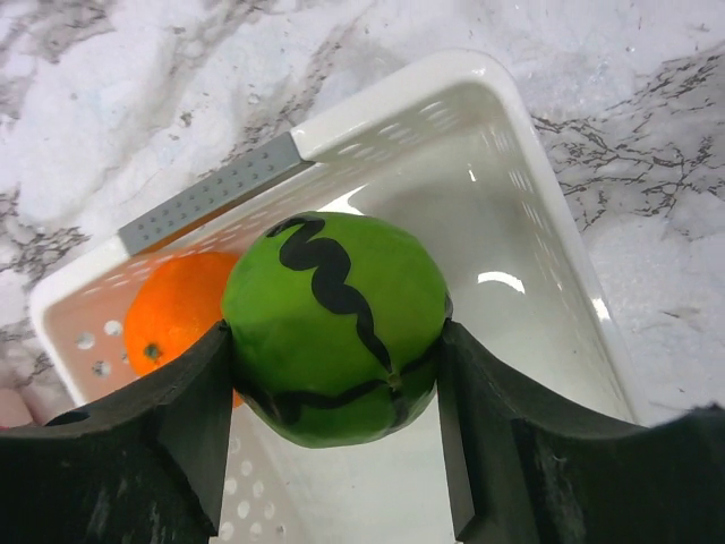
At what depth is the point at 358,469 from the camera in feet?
0.848

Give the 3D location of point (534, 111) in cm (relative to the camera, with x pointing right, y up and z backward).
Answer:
(7.4, 7.2, -19.4)

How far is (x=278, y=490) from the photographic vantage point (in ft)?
0.882

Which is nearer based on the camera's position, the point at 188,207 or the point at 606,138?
the point at 188,207

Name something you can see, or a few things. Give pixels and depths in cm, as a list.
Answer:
- white tray [384, 96]: 13.0 cm
- green ball [334, 313]: 11.7 cm

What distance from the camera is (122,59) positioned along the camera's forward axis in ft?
0.782

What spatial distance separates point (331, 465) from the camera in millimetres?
263

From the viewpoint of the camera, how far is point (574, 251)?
0.135 meters

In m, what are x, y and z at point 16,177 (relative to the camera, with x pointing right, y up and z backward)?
(-0.220, 0.062, -0.276)

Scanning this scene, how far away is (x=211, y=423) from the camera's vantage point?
9.9 centimetres

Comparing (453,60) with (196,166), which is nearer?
(453,60)

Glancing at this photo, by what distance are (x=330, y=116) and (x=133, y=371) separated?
153 millimetres

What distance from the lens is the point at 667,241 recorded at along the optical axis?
19.3 cm

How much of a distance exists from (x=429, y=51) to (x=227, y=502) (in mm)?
192

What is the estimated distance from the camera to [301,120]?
221mm

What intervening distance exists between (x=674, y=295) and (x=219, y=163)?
0.232 meters

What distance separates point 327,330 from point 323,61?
15.1 centimetres

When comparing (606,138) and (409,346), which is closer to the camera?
(409,346)
